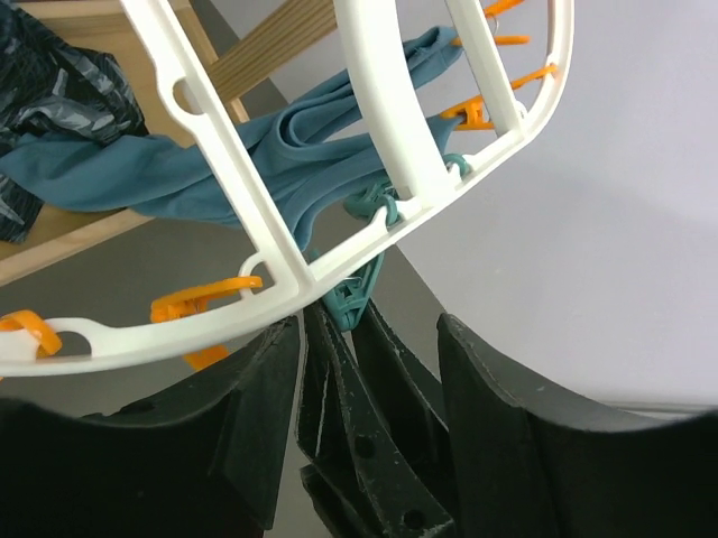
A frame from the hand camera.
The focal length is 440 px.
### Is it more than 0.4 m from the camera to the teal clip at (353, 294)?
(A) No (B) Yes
(A)

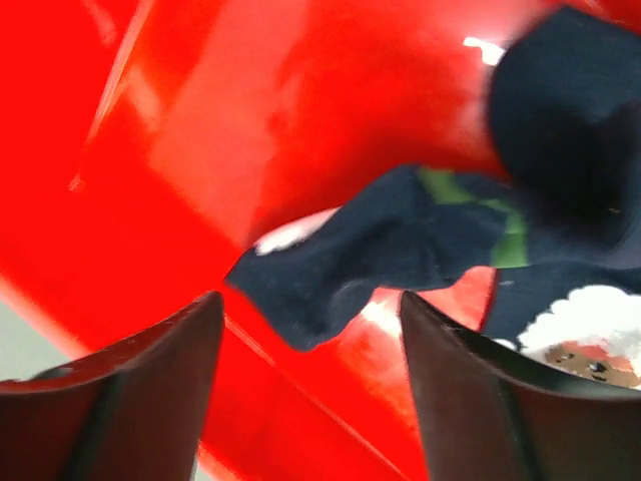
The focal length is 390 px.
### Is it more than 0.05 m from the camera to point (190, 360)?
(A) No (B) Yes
(B)

